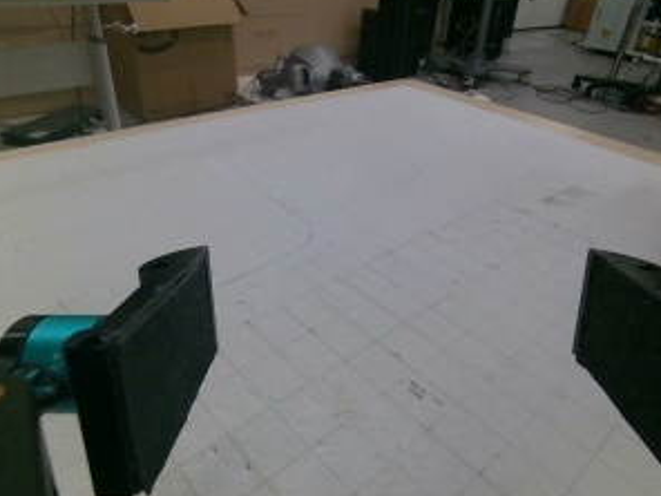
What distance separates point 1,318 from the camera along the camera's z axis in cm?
22.6

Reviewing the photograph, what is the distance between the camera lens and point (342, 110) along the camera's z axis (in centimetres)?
51.5

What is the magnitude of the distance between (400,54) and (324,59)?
1.25 m

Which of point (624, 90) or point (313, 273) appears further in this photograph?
point (624, 90)

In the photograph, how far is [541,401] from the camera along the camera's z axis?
0.20 m

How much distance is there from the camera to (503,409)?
0.635ft

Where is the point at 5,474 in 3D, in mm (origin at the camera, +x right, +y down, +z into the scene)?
(-32, 23, 49)

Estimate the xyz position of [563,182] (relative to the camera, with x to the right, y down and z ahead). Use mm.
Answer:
(191, -54, 389)

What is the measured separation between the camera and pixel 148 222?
0.996ft

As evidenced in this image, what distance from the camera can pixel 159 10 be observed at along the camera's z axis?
6.952 feet

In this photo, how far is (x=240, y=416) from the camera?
0.612 feet

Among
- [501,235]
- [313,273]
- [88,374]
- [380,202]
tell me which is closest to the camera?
[88,374]

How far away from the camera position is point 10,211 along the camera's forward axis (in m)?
0.31

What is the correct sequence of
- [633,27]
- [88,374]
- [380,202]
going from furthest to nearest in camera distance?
[633,27] → [380,202] → [88,374]

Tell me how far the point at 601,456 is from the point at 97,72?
199.8cm

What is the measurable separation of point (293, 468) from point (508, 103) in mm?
3074

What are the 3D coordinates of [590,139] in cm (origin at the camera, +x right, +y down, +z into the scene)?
(27.2, -11.3, 49.4)

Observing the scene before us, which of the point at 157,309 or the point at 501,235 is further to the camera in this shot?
the point at 501,235

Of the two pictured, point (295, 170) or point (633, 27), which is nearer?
point (295, 170)

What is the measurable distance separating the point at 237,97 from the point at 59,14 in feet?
2.83

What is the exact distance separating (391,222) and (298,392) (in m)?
0.15

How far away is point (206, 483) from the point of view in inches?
6.43

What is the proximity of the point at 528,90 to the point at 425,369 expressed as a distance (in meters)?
3.42
